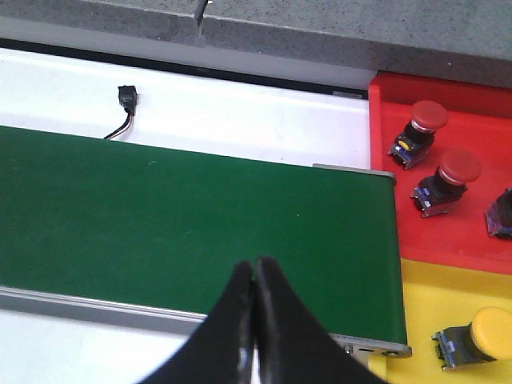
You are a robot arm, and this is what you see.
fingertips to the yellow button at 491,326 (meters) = 0.25
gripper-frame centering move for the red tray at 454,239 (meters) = right 0.20 and down 0.13
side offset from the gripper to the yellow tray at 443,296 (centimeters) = right 17
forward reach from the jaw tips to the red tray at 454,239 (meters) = 0.27
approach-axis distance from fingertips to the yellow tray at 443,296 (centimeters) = 22
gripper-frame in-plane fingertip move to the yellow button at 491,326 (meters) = right 0.17 and down 0.13
